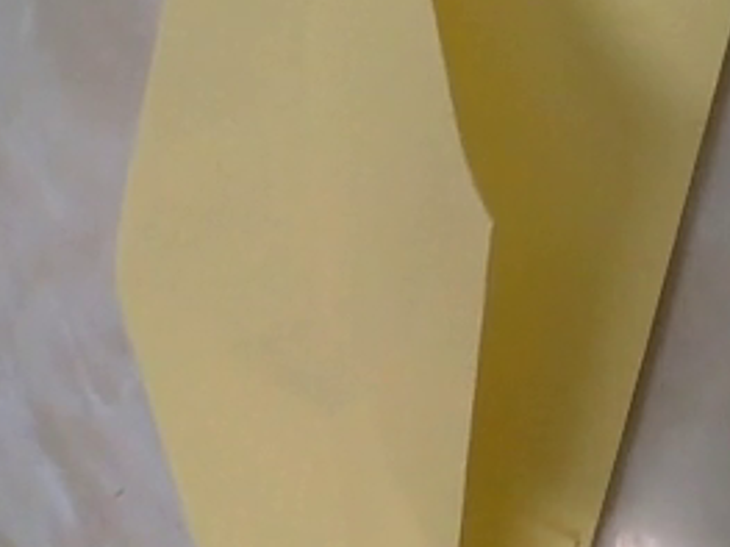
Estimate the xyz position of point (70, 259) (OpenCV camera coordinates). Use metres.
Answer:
(-0.053, -0.002, 0.199)

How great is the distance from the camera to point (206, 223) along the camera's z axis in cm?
17.4

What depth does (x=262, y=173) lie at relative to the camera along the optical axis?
0.17 meters

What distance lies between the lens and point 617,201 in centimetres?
12.5

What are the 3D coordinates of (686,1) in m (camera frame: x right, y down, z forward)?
(0.035, -0.029, 0.120)

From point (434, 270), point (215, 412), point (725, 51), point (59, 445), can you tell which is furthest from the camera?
point (59, 445)

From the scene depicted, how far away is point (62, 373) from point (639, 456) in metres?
0.12

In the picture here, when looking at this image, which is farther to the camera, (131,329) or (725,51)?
(131,329)

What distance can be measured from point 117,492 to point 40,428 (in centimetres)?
2.6

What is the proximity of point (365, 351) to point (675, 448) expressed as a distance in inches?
1.87

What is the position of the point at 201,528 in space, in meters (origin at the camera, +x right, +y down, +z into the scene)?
(-0.026, 0.041, 0.175)

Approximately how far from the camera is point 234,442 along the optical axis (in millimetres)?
169

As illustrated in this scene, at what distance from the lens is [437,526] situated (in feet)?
0.47

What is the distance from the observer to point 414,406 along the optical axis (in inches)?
5.71

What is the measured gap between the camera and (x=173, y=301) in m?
0.18

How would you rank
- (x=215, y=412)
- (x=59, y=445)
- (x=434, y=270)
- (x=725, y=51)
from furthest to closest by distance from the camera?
(x=59, y=445) → (x=215, y=412) → (x=434, y=270) → (x=725, y=51)

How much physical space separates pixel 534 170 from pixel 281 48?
0.159 ft

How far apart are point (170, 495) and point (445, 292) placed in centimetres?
6.7

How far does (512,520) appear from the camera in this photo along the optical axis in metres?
0.13

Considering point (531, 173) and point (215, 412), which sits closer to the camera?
point (531, 173)

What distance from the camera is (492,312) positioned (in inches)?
5.38

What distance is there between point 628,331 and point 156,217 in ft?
0.29

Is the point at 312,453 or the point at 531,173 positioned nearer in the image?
the point at 531,173
